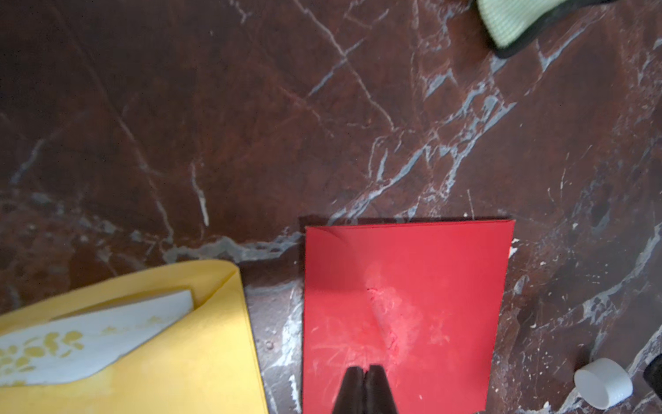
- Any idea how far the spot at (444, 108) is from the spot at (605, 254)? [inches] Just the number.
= 6.1
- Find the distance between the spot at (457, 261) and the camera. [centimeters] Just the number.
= 14.1
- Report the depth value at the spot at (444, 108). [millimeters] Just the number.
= 126
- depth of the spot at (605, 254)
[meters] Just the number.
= 0.174
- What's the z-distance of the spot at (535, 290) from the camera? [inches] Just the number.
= 6.4
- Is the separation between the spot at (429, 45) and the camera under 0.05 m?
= nope
